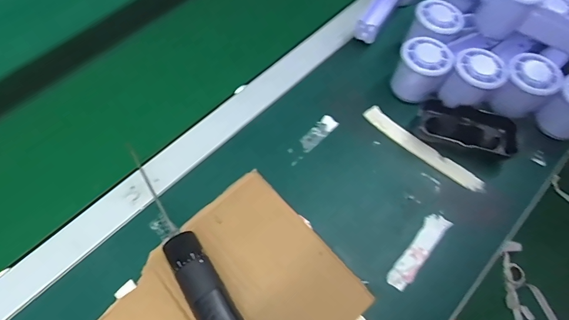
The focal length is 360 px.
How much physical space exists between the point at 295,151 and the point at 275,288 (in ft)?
0.507

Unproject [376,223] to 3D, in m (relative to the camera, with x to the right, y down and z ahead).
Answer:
(0.097, 0.067, 0.383)

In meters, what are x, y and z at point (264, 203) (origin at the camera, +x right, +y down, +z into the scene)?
(-0.021, 0.046, 0.382)

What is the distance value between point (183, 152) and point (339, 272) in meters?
0.209

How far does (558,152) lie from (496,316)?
0.787 m

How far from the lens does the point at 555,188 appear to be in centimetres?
119.6

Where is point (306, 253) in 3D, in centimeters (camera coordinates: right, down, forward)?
(2.2, 9.2, 35.8)

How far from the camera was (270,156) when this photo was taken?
41.4 cm

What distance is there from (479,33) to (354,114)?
194mm

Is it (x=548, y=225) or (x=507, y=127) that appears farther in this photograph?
(x=548, y=225)

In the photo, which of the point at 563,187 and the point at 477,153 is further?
the point at 563,187

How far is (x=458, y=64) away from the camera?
0.402 m

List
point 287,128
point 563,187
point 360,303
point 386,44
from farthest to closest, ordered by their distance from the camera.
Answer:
point 563,187
point 386,44
point 287,128
point 360,303

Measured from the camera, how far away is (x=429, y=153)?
1.372 feet

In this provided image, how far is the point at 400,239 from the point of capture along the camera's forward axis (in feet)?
1.230

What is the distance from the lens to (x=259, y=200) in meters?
0.384

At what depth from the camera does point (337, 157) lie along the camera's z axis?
41.9 centimetres

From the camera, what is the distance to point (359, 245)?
1.225 ft

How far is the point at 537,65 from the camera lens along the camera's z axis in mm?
406

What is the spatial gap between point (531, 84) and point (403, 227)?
0.210 metres

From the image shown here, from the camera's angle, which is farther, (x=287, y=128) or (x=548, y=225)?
(x=548, y=225)

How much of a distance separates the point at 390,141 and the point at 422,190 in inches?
2.66

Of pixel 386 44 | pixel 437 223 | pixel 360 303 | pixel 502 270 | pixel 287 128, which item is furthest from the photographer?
pixel 502 270
